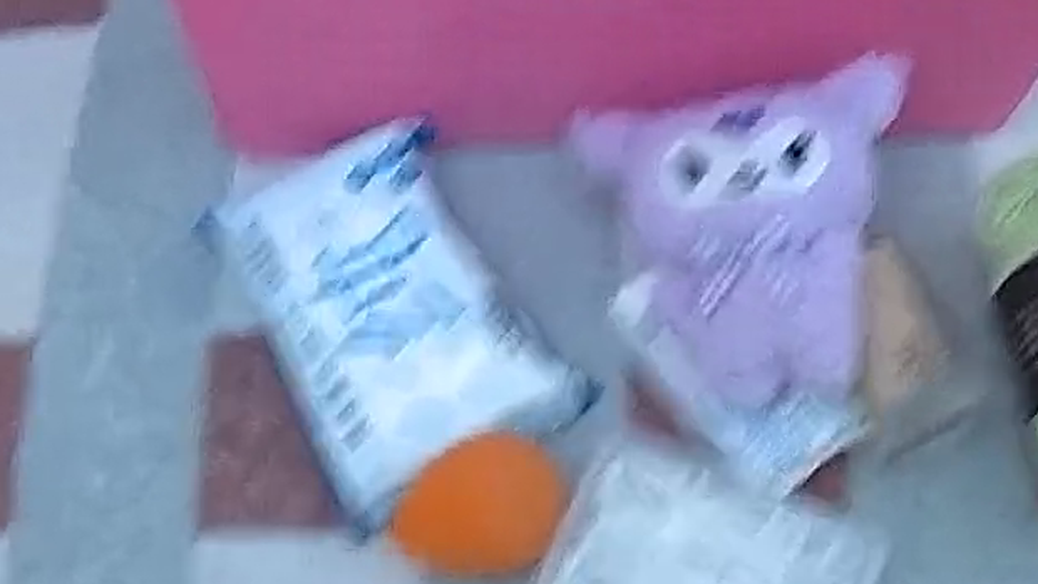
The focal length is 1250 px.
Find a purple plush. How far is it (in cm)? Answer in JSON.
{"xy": [760, 243], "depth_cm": 35.9}
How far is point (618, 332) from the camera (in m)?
0.41
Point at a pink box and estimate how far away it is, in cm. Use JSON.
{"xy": [635, 47], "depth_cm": 37.8}
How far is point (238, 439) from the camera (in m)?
0.38
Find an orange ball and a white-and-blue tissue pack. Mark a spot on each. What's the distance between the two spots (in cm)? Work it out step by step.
Orange ball: pixel (472, 497), depth ≈ 35.0 cm
White-and-blue tissue pack: pixel (390, 318), depth ≈ 37.8 cm
Offset in the image plane ≈ 6.0 cm
Depth offset = 37.8 - 35.0 = 2.8 cm
Straight-line distance = sqrt(offset in the image plane^2 + depth offset^2) = sqrt(6.0^2 + 2.8^2) = 6.6 cm
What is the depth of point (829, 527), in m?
0.36
